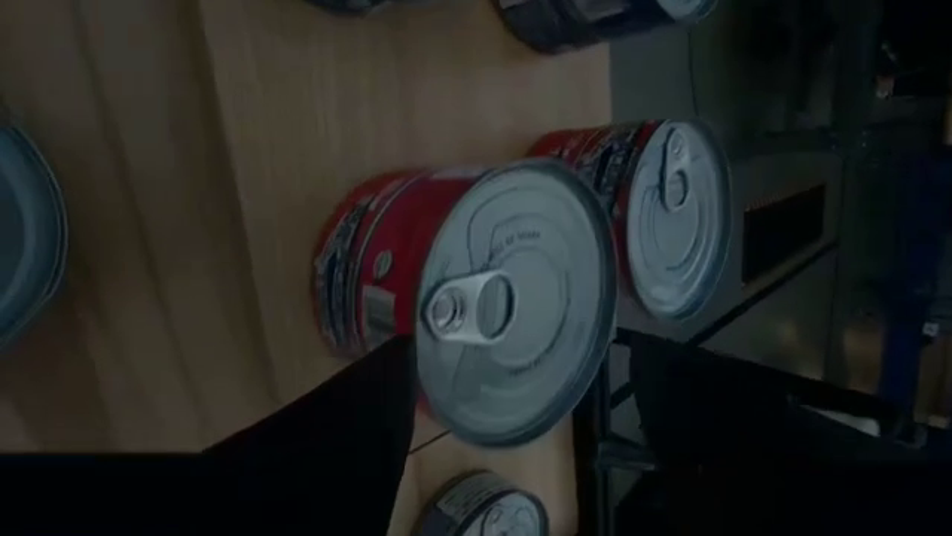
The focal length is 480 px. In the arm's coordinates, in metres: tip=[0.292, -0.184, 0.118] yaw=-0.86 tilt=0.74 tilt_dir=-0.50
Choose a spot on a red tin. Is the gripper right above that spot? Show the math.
Red tin: at (512, 304)
Going straight down, the gripper lands at: (461, 333)
Offset right in the picture ~ 0.020 m
Offset up in the picture ~ 0.005 m
Picture right, in the arm's axes = (cos(yaw), sin(yaw)) = (cos(-0.86), sin(-0.86)) = (0.652, -0.758)
Picture up, in the arm's axes = (-sin(yaw), cos(yaw)) = (0.758, 0.652)
Move = offset right * picture right + offset up * picture up = 0.020 * (0.652, -0.758) + 0.005 * (0.758, 0.652) = (0.017, -0.012) m
Target = tip + move = (0.292, -0.184) + (0.017, -0.012) = (0.309, -0.196) m
Length of the move = sqrt(0.017**2 + (-0.012)**2) = 0.021 m
Lined up (within 0.02 m)? 0.021 >= 0.02, so no
